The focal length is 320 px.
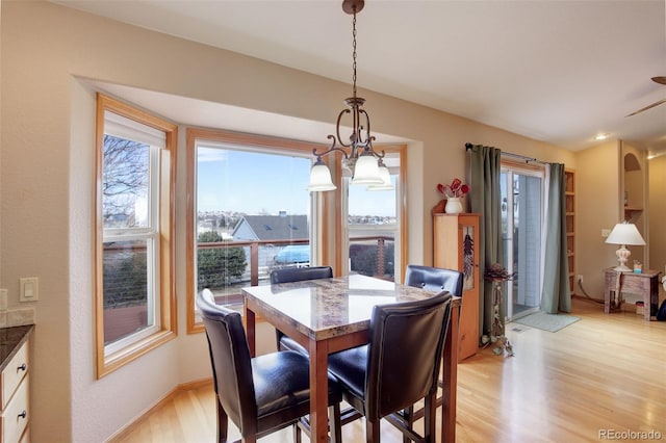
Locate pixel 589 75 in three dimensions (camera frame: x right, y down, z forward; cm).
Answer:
(239, -136, 294)

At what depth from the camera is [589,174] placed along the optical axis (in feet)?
17.1

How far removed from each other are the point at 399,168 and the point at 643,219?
520cm

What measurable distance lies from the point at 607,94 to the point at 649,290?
2.81m

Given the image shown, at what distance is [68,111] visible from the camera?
164cm

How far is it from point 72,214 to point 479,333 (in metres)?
3.71

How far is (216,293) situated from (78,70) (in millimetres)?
1883

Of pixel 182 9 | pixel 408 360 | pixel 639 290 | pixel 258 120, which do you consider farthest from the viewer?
pixel 639 290

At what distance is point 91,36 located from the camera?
1697 millimetres

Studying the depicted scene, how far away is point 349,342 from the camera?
1.35 meters

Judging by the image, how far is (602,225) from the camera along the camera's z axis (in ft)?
16.7

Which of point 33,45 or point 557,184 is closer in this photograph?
point 33,45

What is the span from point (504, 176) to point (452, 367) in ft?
10.9

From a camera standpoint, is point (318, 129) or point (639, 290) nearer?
point (318, 129)

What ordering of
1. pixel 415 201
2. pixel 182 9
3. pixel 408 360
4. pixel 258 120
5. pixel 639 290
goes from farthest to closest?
1. pixel 639 290
2. pixel 415 201
3. pixel 258 120
4. pixel 182 9
5. pixel 408 360

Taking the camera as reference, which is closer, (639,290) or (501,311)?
(501,311)

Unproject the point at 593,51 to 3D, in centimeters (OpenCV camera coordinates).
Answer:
(212, -139, 257)

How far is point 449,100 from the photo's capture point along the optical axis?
10.3 ft

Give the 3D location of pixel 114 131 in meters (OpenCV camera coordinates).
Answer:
(-1.41, -0.58, 2.04)

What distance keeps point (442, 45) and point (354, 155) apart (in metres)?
1.25

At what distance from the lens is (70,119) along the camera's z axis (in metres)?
1.65

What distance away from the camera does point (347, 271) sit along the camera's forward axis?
3.28 meters

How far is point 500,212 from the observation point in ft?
12.3
